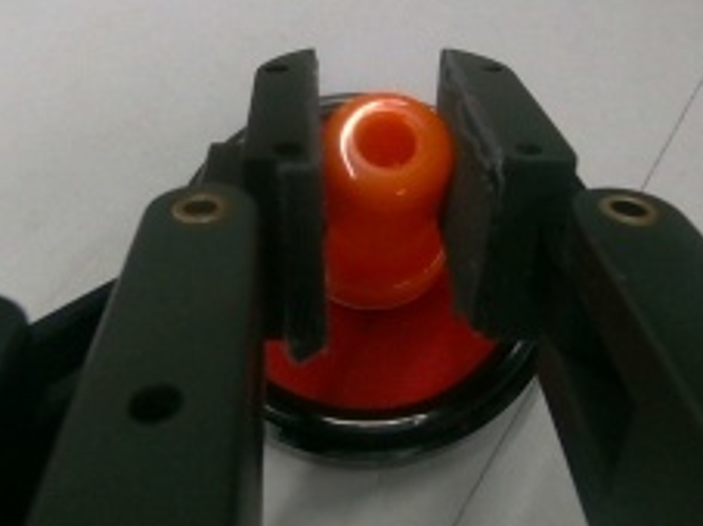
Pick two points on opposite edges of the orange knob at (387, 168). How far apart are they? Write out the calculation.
Physical size ~ 3.3 cm
Endpoints: (387, 94), (387, 307)
Apparent size = 307 - 94 = 213 px
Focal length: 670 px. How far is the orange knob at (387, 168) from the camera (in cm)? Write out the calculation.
Distance = focal length * physical size / apparent size = 670 * 3.3 / 213 = 10.4 cm
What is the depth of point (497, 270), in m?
0.084
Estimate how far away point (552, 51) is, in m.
0.156
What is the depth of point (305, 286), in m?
0.081
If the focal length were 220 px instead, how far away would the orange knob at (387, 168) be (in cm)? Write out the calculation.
Distance = focal length * physical size / apparent size = 220 * 3.3 / 213 = 3.4 cm
